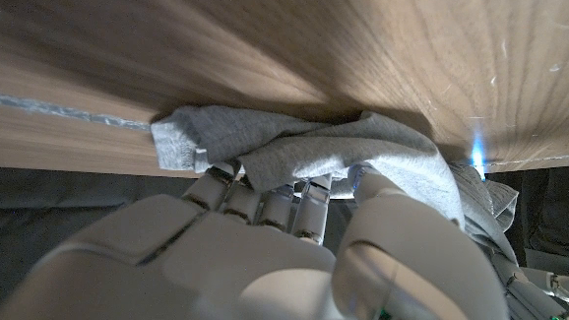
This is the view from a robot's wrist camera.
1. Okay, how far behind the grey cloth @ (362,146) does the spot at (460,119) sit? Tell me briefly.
Around 4.9 centimetres deeper.
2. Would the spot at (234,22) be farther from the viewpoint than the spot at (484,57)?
no
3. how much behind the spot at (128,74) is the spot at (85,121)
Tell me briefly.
It's 4.8 centimetres farther away.
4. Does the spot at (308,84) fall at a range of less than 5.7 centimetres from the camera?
no
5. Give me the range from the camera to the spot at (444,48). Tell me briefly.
Depth: 8.9 centimetres.
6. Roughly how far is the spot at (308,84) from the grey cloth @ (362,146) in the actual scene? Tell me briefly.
It comes to 4.2 centimetres.
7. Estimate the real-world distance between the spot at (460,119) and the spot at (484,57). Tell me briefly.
It comes to 8.7 centimetres.
